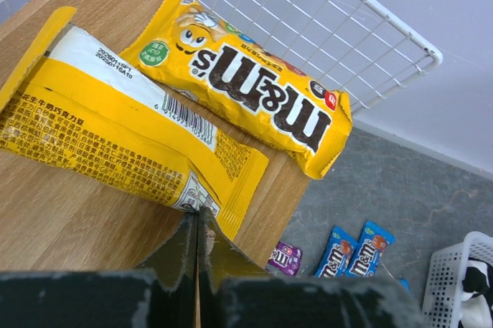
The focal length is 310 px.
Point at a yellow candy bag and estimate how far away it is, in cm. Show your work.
Pixel: (196, 55)
Edges: (149, 23), (344, 145)
Apparent size = √((344 - 149)² + (145 - 23)²) = 230 px
Real size ≈ 13.2 cm
Depth = focal length · real size / apparent size = 310 · 13.2 / 230 = 17.8 cm
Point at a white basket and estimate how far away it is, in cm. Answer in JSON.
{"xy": [481, 247], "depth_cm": 62.7}
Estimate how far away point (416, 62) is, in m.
0.149
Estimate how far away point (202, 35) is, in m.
0.167
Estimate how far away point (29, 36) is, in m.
0.167
